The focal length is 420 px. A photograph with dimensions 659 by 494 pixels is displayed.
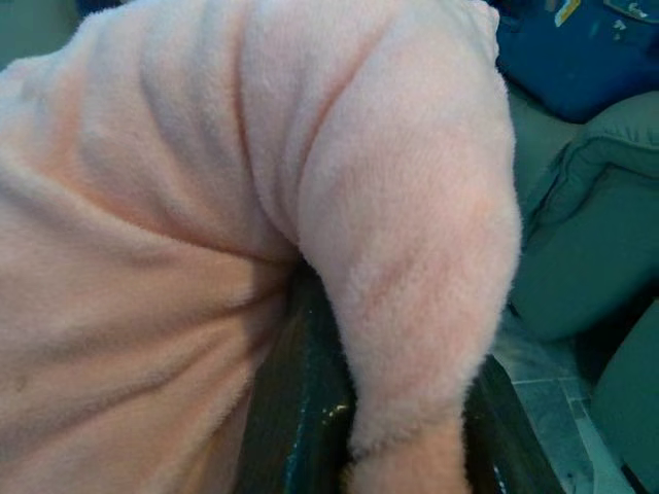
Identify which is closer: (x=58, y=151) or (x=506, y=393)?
(x=506, y=393)

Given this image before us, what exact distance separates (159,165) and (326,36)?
0.132 ft

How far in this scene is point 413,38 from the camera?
0.068 meters

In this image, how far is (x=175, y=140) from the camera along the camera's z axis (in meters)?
0.081

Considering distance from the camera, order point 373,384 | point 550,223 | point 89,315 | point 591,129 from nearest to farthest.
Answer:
point 373,384, point 89,315, point 591,129, point 550,223

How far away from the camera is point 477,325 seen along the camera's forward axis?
0.180 ft

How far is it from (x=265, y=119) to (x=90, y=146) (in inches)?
1.52

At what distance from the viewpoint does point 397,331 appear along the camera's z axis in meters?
0.056

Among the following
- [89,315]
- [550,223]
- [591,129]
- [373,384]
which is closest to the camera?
[373,384]

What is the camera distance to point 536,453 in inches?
2.38

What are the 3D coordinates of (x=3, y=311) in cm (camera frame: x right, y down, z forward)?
(-5.9, 1.2, 7.5)

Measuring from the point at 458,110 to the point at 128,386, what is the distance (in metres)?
0.076

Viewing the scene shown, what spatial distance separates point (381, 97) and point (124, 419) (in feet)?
0.242

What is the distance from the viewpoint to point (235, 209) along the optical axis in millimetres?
83

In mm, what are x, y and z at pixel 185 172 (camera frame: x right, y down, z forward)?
(-28, -15, 82)

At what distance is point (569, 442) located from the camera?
82.4cm

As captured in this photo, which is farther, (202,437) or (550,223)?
(550,223)

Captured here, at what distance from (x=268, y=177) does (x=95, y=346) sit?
45 millimetres

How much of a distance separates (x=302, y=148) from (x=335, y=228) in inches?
0.65

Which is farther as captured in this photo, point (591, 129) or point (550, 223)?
point (550, 223)

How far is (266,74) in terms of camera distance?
73mm

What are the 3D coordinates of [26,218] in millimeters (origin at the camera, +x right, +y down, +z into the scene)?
(-59, -5, 80)

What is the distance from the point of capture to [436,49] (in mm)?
68
